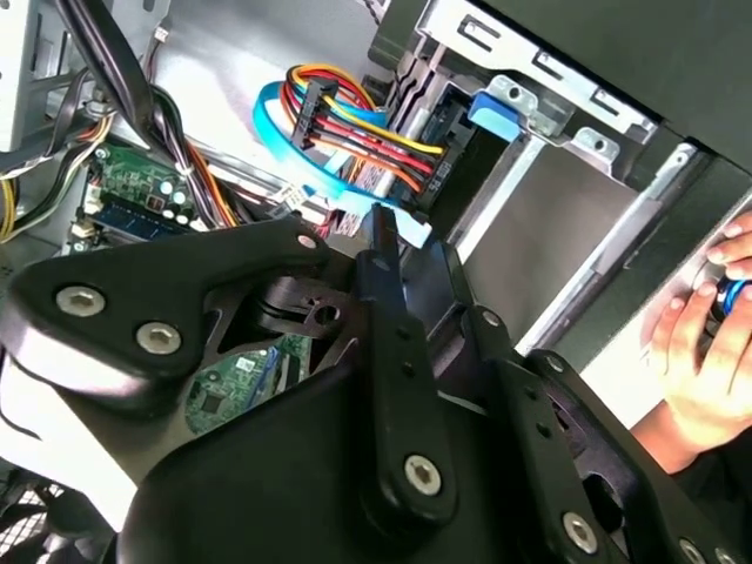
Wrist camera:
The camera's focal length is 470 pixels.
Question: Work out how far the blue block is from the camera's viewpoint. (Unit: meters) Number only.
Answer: 0.146

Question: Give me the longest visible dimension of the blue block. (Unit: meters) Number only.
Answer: 0.018

